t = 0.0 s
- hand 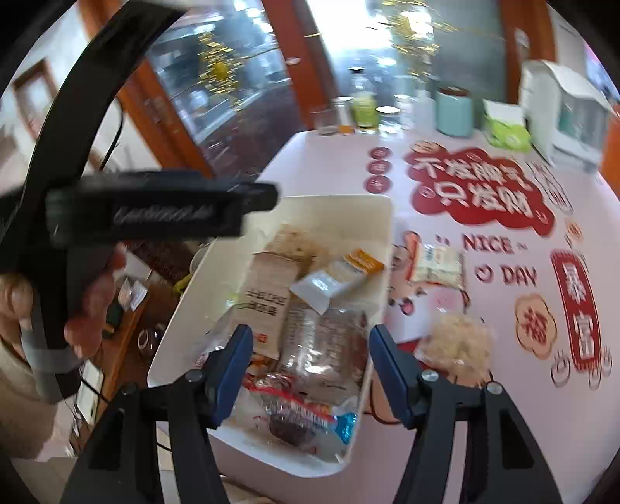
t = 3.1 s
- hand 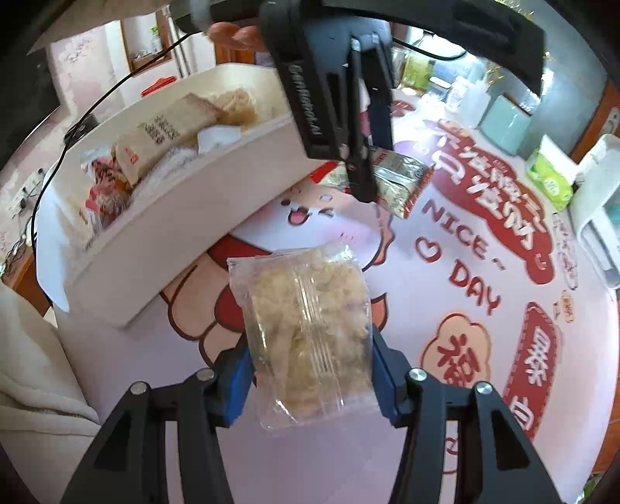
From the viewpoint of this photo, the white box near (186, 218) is 141 mm away.
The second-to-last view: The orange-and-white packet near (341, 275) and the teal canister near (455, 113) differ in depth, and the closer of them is the orange-and-white packet.
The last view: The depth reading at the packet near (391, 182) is 157 mm.
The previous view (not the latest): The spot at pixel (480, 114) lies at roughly 449 mm from the camera.
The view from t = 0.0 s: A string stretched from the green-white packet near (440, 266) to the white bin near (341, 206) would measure 156 mm.
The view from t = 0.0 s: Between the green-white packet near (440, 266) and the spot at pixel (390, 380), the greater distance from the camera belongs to the green-white packet near (440, 266).
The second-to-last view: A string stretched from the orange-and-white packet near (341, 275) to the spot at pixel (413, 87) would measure 620 mm.
